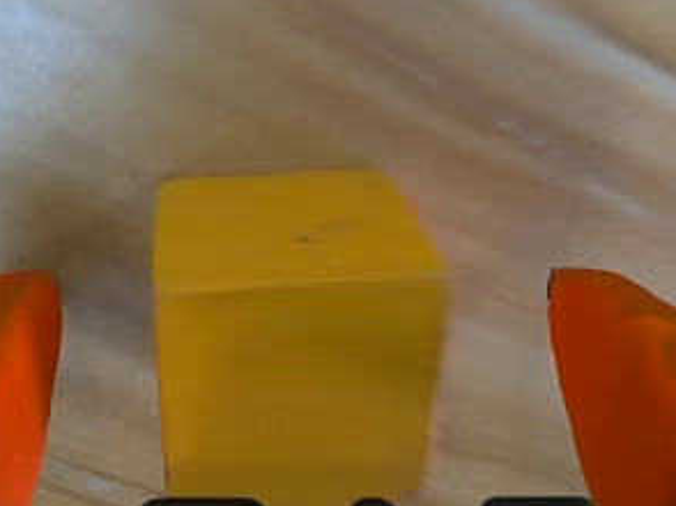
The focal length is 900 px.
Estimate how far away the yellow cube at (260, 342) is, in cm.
12.0
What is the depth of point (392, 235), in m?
0.128
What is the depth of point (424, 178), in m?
0.156
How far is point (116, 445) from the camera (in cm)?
17.3
